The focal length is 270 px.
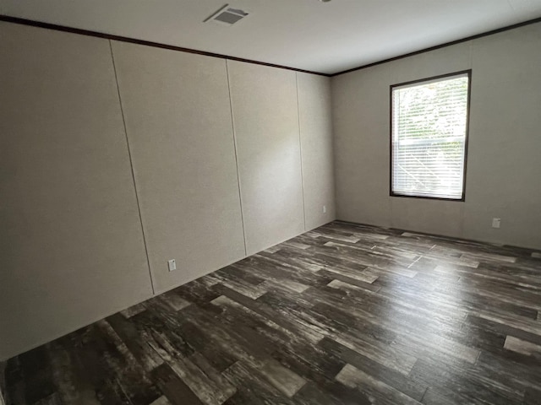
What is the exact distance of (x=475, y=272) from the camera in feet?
9.73

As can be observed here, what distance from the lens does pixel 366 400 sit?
1.61 metres

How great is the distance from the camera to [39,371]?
204 centimetres

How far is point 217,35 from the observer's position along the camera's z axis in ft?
8.98

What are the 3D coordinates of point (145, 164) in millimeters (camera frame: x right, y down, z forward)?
(-1305, -394, 2840)

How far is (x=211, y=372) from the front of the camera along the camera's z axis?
1913mm

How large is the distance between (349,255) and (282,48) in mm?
2771

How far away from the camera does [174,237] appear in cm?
312

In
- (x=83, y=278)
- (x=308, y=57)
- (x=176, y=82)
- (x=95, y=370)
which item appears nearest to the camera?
(x=95, y=370)

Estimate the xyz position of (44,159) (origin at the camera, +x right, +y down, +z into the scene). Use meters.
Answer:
(-1.89, -0.36, 2.27)

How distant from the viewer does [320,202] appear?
16.7 feet

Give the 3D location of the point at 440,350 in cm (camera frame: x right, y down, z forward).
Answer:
(122, 106, 194)

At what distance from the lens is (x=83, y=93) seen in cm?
242

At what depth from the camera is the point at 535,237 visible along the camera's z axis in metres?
3.38

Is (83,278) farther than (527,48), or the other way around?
(527,48)

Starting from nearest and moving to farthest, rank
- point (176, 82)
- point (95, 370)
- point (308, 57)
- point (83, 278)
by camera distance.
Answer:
point (95, 370) < point (83, 278) < point (176, 82) < point (308, 57)

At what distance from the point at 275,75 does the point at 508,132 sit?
10.2ft

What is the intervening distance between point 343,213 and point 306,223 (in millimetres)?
940

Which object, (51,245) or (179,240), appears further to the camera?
(179,240)

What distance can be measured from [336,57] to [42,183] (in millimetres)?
3746

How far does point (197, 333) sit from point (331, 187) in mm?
3752

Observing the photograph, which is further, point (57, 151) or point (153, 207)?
point (153, 207)

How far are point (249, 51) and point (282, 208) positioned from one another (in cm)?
226
